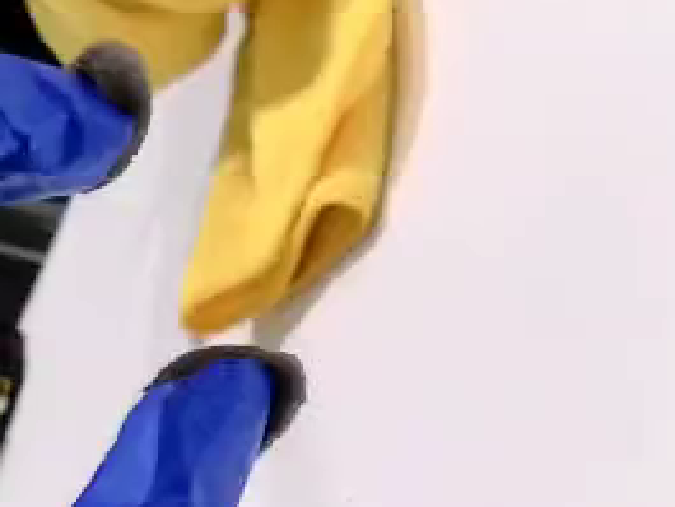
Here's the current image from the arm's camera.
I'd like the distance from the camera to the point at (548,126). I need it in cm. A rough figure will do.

around 24 cm

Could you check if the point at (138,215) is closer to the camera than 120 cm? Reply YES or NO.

YES

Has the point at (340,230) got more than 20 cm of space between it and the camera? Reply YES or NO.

YES

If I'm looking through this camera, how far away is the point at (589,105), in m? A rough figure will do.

around 0.23 m

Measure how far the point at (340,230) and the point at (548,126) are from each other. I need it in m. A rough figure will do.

around 0.09 m

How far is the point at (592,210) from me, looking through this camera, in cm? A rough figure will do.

around 22 cm

